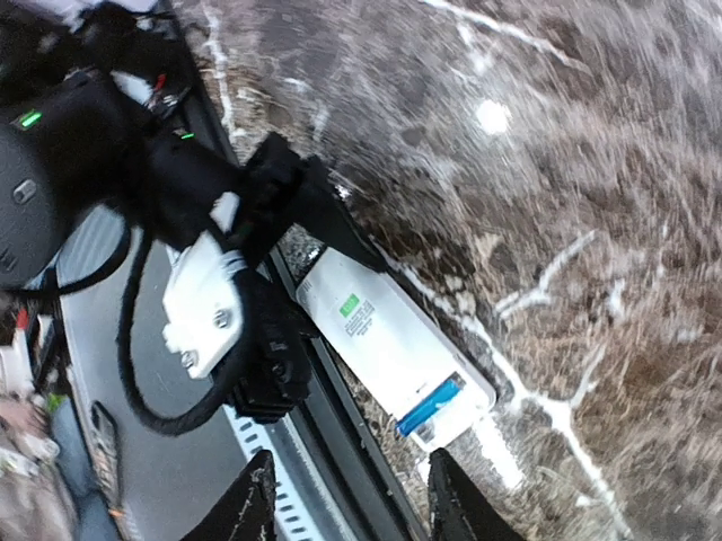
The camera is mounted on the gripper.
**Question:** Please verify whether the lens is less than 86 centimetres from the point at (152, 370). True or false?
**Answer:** true

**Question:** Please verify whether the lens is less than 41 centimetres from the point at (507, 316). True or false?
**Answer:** true

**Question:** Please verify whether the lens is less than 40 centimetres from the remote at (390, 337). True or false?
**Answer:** true

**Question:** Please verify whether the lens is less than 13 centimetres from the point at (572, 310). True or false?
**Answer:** false

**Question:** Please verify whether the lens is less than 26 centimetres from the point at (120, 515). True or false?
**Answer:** false

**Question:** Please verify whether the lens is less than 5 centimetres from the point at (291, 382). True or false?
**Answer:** false

